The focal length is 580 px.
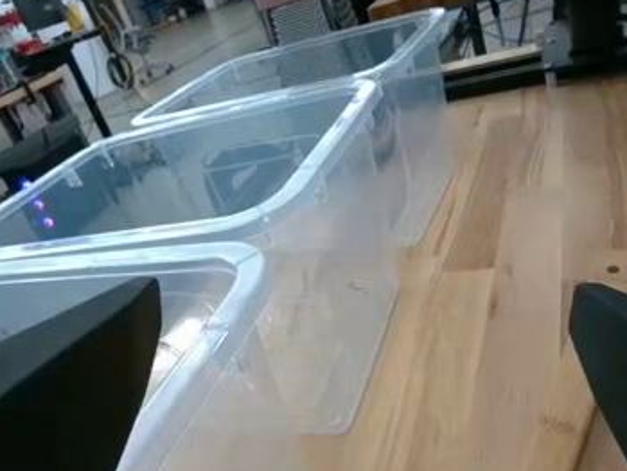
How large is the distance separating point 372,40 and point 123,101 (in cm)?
421.0

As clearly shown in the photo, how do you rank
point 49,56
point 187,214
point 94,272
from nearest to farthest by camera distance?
1. point 94,272
2. point 187,214
3. point 49,56

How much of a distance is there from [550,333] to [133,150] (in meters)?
0.339

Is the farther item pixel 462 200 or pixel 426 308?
pixel 462 200

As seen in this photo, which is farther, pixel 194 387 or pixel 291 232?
pixel 291 232

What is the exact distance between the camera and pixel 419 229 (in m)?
0.479

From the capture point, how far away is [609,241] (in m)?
0.384

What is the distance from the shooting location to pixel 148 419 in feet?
0.488

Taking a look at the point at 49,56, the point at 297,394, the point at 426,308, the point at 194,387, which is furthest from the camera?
the point at 49,56

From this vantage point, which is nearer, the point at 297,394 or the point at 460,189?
the point at 297,394

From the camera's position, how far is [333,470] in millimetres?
307

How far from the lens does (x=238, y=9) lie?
506.5 cm

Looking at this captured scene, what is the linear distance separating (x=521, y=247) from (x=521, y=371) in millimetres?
122

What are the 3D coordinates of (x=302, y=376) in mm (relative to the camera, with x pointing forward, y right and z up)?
(291, -5, -70)

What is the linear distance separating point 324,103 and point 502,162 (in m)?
0.216

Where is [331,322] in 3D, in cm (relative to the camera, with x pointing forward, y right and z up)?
(31.4, 1.0, -4.7)

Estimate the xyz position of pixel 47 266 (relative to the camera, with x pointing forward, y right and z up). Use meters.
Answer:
(0.272, -0.124, -0.015)

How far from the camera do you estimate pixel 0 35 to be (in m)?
3.702

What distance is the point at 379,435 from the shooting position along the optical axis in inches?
12.38

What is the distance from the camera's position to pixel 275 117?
41.7cm

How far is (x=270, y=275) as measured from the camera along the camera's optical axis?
205 mm

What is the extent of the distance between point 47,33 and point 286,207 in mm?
4240

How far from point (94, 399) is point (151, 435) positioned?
0.068 meters
